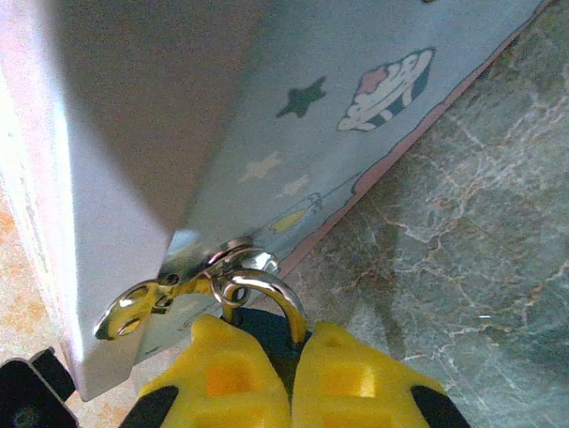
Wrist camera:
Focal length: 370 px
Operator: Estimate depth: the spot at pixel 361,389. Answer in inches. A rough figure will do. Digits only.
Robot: 3
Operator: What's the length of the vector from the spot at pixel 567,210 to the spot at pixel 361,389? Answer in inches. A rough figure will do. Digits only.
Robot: 2
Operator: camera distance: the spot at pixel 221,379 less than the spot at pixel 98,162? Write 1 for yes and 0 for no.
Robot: 0
